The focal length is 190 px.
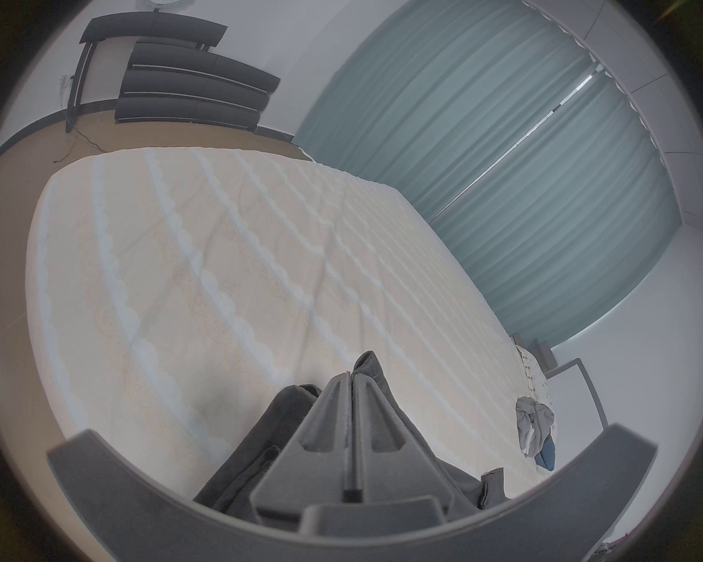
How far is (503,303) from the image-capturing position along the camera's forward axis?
4.515 feet

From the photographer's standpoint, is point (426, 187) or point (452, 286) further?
point (426, 187)

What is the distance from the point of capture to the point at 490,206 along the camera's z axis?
3.884ft

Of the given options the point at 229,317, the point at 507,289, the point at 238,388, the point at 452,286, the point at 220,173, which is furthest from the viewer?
the point at 507,289

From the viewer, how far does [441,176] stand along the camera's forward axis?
128.7 cm

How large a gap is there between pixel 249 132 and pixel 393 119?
4.165 feet

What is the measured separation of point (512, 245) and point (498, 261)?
0.170m

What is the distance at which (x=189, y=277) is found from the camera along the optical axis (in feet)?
0.462

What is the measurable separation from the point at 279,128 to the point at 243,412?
2.201 metres

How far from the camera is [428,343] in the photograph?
337 millimetres

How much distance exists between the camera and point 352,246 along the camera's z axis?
0.355 m

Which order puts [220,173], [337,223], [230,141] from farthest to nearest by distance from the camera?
[230,141]
[337,223]
[220,173]

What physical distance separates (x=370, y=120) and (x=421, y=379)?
1.902m

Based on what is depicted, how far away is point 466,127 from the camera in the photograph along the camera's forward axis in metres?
1.040

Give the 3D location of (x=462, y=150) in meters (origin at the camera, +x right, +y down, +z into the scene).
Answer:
(0.850, -0.983, 1.131)

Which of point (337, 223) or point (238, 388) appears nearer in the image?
point (238, 388)

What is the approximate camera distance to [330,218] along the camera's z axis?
1.183ft

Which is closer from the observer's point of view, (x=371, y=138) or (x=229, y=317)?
(x=229, y=317)

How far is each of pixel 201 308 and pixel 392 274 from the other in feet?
1.108

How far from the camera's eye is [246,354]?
0.142 m

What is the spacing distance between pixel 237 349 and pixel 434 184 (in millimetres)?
1641

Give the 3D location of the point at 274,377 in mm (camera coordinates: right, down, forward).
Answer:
(-65, 83, 146)

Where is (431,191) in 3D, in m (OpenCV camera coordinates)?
(0.650, -0.718, 1.371)
